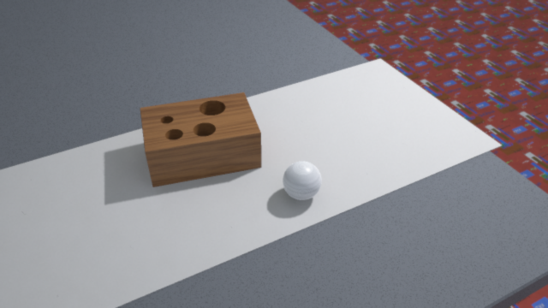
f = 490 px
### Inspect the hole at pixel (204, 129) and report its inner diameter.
2.4 cm

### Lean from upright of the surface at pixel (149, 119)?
90 deg

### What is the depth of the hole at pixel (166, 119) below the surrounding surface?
0.9 cm

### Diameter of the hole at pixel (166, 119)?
1.4 cm

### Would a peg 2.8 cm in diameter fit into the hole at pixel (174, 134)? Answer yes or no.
no

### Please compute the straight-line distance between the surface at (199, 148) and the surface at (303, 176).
11.2 cm

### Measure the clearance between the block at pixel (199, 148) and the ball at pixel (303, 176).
4.0 cm

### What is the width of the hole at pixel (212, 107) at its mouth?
2.9 cm

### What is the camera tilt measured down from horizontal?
41 deg

